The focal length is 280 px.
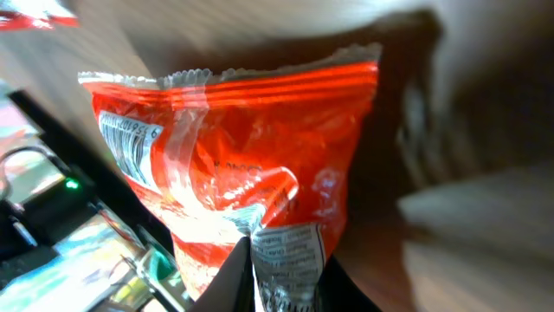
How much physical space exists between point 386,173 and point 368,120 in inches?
0.57

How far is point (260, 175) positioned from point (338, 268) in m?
0.030

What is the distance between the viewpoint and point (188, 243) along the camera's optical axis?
132 millimetres

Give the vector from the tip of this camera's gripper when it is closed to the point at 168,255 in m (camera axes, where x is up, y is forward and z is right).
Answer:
(-0.073, 0.206, -0.114)

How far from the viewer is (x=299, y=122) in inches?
2.68

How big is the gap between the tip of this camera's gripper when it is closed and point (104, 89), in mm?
100

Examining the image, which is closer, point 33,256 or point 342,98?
point 342,98

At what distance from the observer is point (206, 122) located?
8.6 centimetres

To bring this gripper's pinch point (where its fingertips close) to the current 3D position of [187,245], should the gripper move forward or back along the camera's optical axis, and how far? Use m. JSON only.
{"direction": "forward", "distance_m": 0.040}

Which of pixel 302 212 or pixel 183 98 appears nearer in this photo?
pixel 302 212

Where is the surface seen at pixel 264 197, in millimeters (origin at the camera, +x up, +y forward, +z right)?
(-11, 74, -3)

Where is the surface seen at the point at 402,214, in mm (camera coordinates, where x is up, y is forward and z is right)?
(-15, 71, 32)

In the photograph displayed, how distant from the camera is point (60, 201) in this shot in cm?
33.3

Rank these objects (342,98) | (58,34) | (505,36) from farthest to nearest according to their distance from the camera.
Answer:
1. (58,34)
2. (342,98)
3. (505,36)

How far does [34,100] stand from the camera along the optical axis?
0.384 meters

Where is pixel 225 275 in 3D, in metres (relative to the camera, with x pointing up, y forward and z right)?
(-0.028, 0.066, -0.012)

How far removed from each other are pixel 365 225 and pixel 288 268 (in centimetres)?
2.8

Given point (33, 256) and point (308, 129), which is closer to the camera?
point (308, 129)

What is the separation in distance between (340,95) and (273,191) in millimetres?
29

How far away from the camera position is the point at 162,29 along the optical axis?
0.088m

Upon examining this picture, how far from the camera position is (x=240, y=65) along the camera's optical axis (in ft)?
0.252

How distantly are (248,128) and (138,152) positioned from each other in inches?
2.18

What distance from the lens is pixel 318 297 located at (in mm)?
59

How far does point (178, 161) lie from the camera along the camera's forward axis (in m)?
0.091

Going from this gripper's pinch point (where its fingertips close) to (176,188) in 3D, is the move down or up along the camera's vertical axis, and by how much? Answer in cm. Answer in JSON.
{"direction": "up", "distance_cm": 2.3}

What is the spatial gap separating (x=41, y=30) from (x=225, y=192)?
182mm

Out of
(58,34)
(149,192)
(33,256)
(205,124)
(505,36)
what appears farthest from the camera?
(33,256)
